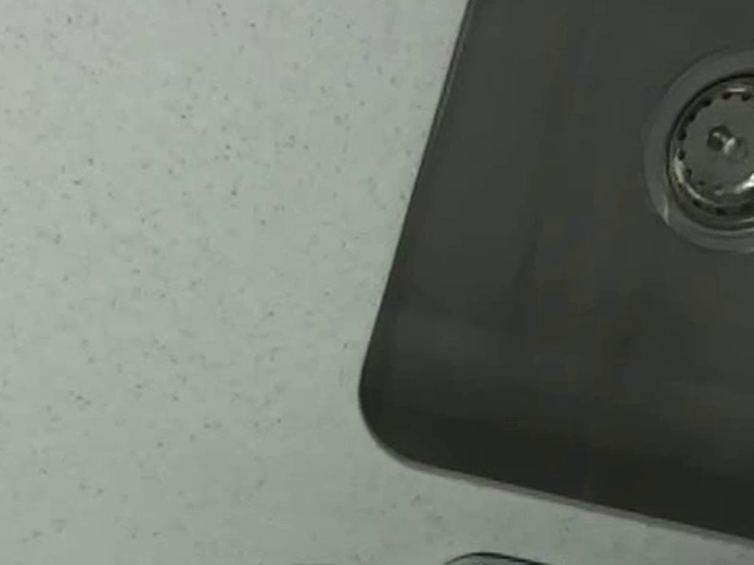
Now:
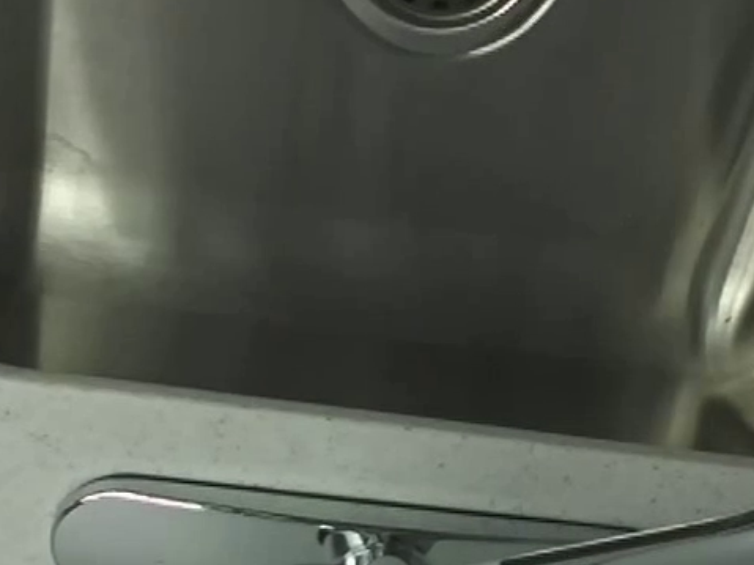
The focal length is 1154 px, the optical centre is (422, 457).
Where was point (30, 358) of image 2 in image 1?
[431, 458]
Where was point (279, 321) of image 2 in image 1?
[565, 444]
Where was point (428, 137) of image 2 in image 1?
[699, 311]
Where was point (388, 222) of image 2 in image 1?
[657, 373]
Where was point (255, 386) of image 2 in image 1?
[591, 494]
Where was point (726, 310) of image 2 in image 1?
out of view
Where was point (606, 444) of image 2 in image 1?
out of view
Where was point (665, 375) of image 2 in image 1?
out of view
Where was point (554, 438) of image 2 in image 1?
out of view
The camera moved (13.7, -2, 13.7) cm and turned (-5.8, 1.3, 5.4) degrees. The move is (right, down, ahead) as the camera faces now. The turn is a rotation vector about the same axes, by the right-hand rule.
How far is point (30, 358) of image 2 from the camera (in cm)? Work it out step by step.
Same point in image 1: (431, 458)
Lens distortion: small
Without the rotation = (431, 458) rotated by (5.8, -1.3, -5.4) degrees = (399, 341)
Parallax in x = 399 - 30 = 369 px
Pixels from centre = 399 - 422 = -23 px
Depth = (focal length * move right - pixels from centre * move ahead) / parallax = (1154 * 13.7 - (-23) * 13.7) / 369 = (15809.8 - (-315.1)) / 369 = 16124.9 / 369 = 43.7 cm
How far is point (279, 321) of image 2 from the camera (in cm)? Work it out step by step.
Same point in image 1: (565, 444)
Lens distortion: small
Without the rotation = (565, 444) rotated by (5.8, -1.3, -5.4) degrees = (532, 315)
Parallax in x = 532 - 279 = 253 px
Pixels from centre = 532 - 422 = 110 px
Depth = (focal length * move right - pixels from centre * move ahead) / parallax = (1154 * 13.7 - 110 * 13.7) / 253 = (15809.8 - 1507) / 253 = 14302.8 / 253 = 56.5 cm
